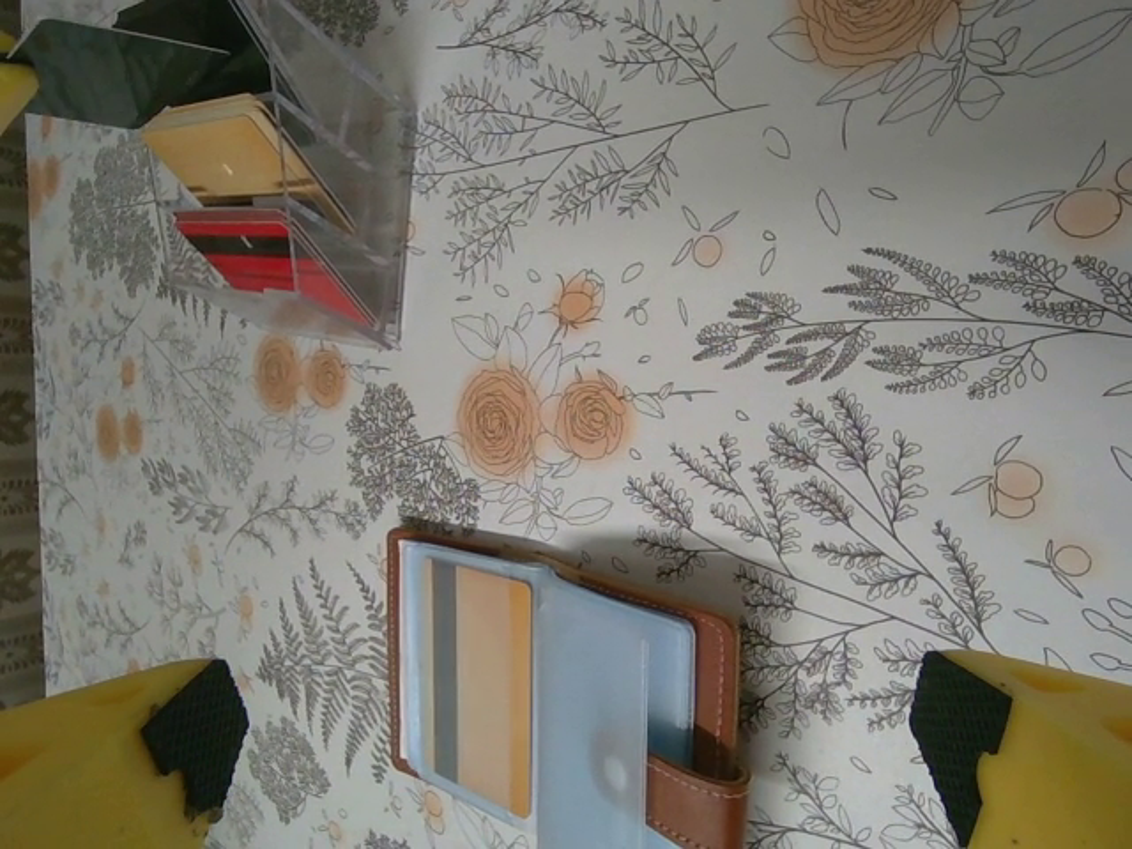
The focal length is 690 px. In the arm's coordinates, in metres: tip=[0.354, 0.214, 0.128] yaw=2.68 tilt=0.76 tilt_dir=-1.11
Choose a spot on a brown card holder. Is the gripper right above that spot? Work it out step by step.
Brown card holder: pixel (697, 805)
Where the gripper would land: (833, 549)
Offset right in the picture ≈ -0.027 m
Offset up in the picture ≈ -0.065 m
Picture right, in the arm's axes = (cos(yaw), sin(yaw)) = (cos(2.68), sin(2.68)) = (-0.895, 0.445)
Picture up, in the arm's axes = (-sin(yaw), cos(yaw)) = (-0.445, -0.895)
Move = offset right * picture right + offset up * picture up = -0.027 * (-0.895, 0.445) + (-0.065) * (-0.445, -0.895) = (0.053, 0.046) m
New position = tip + move = (0.354, 0.214) + (0.053, 0.046) = (0.407, 0.260) m
Length of the move = sqrt(0.053^2 + 0.046^2) = 0.070 m
Lined up (within 0.02 m)? 0.070 >= 0.02, so no
